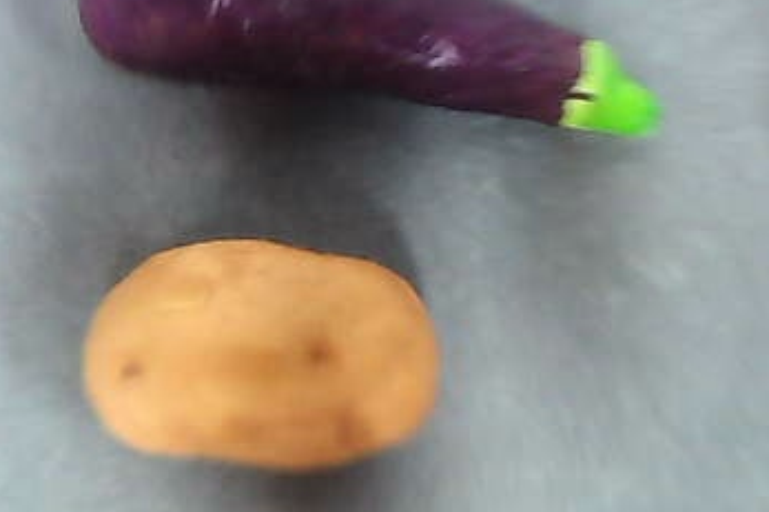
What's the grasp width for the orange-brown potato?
approximately 5.9 centimeters
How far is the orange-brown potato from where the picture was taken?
approximately 25.4 centimeters
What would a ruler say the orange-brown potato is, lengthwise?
approximately 9.6 centimeters
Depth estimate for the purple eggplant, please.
approximately 29.2 centimeters
